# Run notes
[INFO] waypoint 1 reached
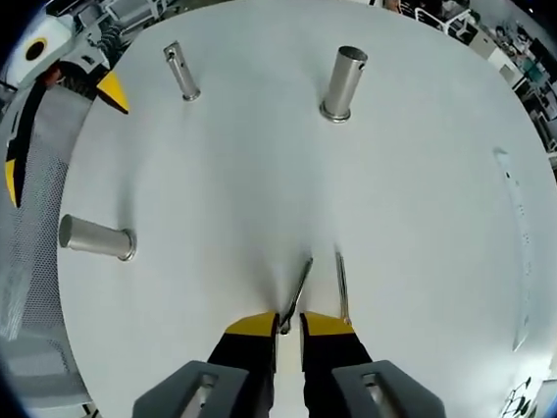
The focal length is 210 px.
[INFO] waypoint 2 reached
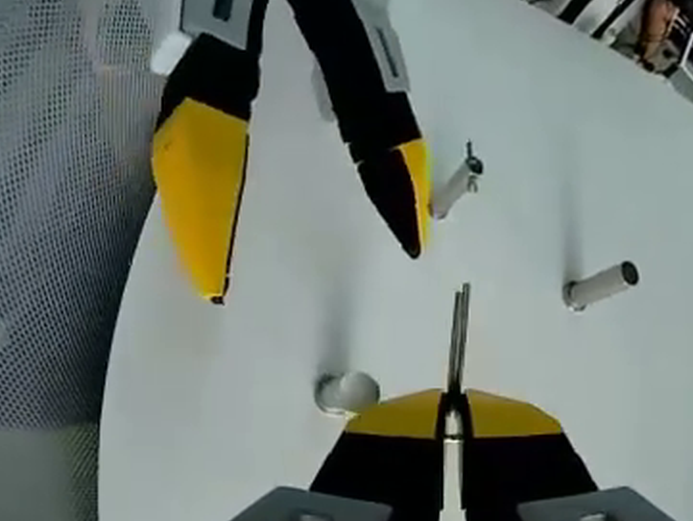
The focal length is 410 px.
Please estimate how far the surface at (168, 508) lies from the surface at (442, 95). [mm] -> 380
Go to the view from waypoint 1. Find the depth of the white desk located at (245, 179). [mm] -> 145
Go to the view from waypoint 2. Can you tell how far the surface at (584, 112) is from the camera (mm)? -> 381
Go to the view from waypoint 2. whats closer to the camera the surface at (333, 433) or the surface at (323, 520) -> surface at (323, 520)
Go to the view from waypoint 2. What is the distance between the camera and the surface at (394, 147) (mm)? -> 161
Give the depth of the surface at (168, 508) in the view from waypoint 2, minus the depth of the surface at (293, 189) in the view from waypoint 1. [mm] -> 49
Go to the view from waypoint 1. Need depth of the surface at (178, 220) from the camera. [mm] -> 137
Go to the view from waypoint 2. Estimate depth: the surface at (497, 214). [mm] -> 304
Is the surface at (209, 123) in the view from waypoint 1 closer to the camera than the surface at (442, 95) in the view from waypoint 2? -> Yes
